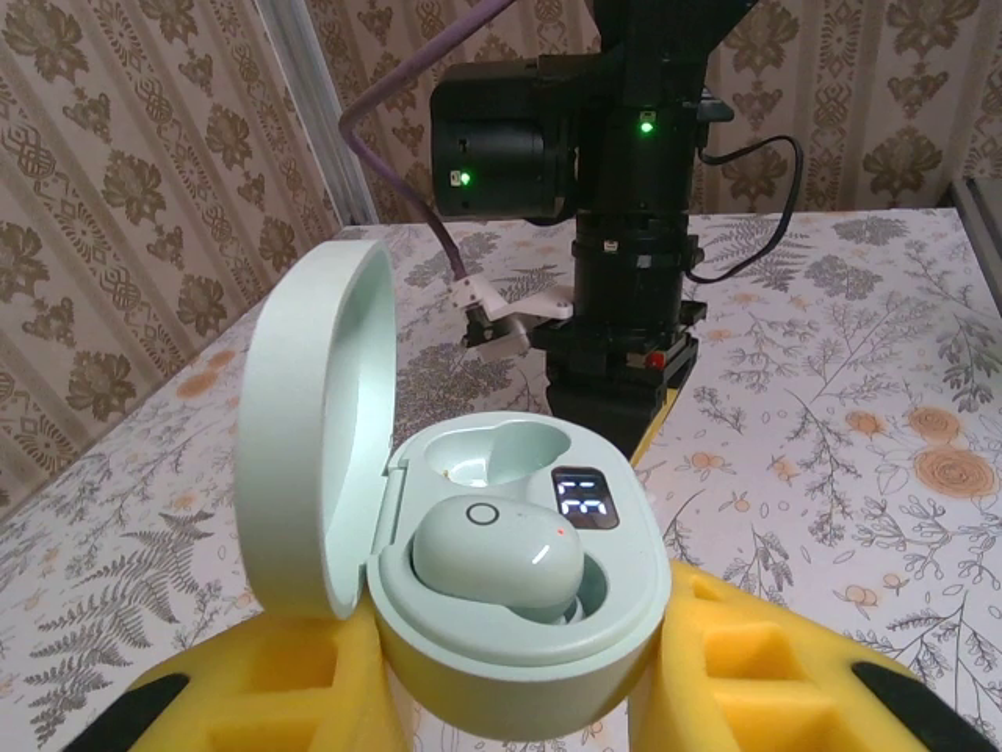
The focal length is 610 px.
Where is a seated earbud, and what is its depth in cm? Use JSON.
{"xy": [489, 549], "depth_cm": 7.1}
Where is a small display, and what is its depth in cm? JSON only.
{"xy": [586, 502], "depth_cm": 8.9}
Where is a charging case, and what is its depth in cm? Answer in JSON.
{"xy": [509, 657], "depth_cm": 6.4}
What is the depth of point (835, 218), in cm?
59.6
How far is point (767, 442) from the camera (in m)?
0.391
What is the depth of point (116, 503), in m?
0.473
